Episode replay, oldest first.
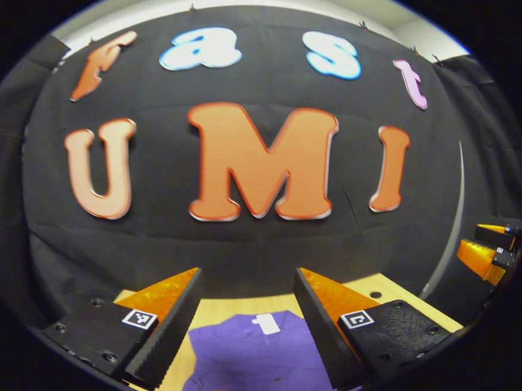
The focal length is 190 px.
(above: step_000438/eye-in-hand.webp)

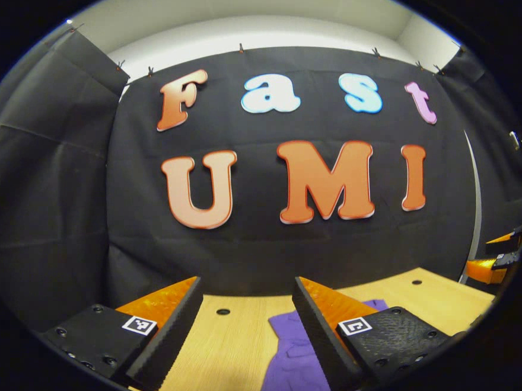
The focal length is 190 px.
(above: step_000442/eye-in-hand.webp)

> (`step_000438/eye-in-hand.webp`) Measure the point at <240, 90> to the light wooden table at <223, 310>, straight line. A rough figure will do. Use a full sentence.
The actual distance between the point at <240, 90> and the light wooden table at <223, 310> is close to 74 cm.
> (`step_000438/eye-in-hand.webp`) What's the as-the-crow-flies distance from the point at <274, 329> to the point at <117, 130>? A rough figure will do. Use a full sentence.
Between the point at <274, 329> and the point at <117, 130>, the distance is 76 cm.
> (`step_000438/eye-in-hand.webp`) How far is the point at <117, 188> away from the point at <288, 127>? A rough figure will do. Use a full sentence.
As the crow flies, the point at <117, 188> to the point at <288, 127> is 46 cm.
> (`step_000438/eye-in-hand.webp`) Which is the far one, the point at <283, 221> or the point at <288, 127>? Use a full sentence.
Ranking the point at <283, 221> and the point at <288, 127> by depth, the farther comes out as the point at <283, 221>.
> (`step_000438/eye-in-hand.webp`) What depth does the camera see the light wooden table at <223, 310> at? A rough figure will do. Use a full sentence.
The distance from the camera to the light wooden table at <223, 310> is 52 cm.
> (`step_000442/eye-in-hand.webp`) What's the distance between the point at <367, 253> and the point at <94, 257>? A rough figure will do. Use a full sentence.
A straight line from the point at <367, 253> to the point at <94, 257> would be 121 cm long.
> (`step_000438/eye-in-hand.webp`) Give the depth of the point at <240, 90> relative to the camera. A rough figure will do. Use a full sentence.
The depth of the point at <240, 90> is 37 cm.
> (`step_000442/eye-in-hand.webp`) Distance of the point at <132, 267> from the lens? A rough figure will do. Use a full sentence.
From where the picture was taken, the point at <132, 267> is about 70 cm away.
